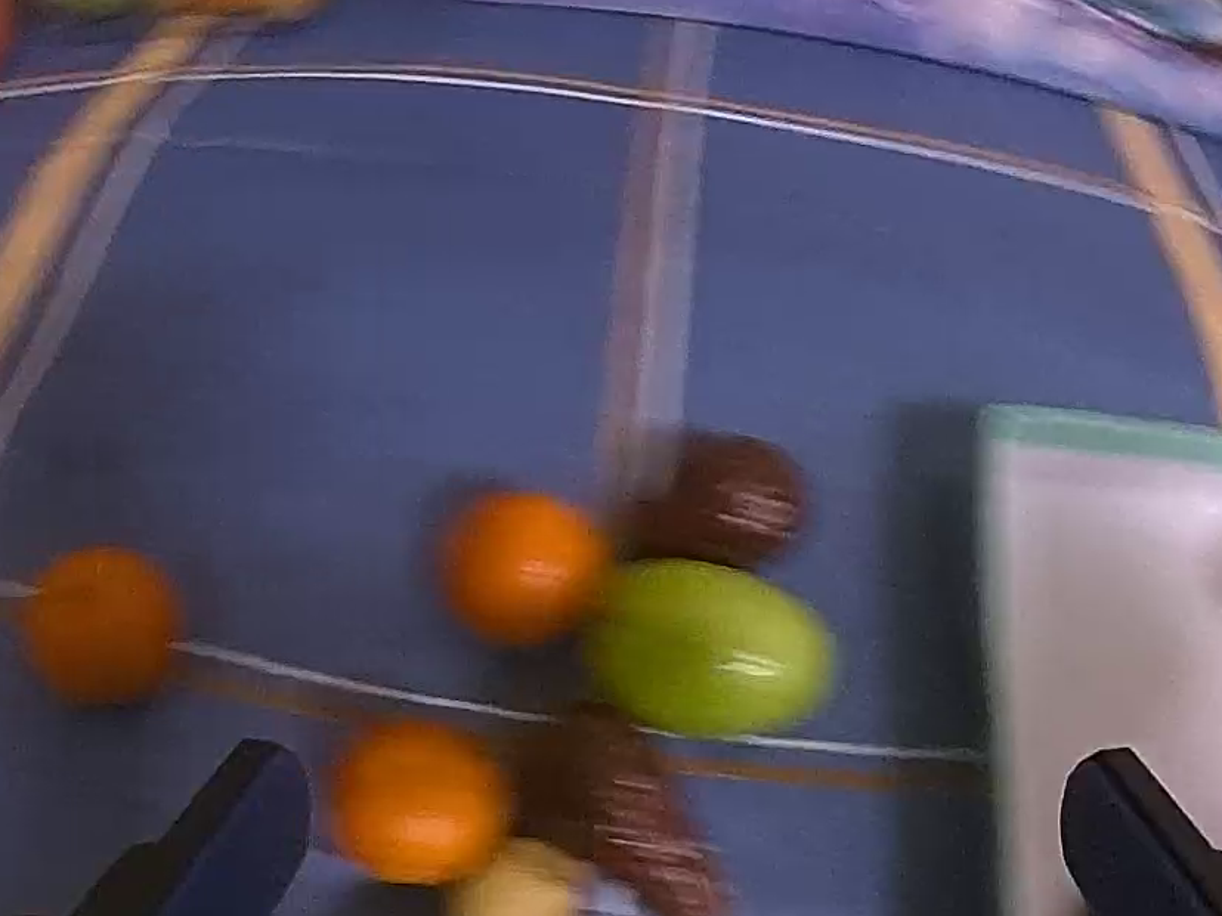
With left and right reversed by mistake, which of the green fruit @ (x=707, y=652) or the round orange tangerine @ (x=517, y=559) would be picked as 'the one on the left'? The green fruit
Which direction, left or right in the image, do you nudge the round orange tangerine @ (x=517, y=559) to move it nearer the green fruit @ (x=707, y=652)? Right
